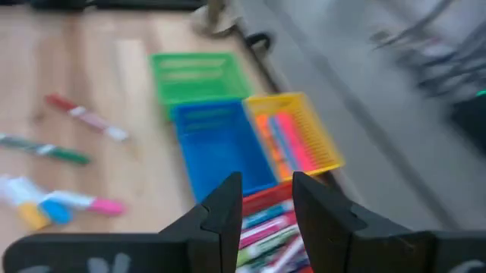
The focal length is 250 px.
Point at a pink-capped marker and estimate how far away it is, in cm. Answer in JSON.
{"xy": [107, 207], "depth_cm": 29.8}
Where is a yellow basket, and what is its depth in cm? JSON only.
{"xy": [291, 103], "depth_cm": 44.7}
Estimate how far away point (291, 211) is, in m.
0.35
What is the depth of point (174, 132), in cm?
39.8
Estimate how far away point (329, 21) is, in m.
2.86
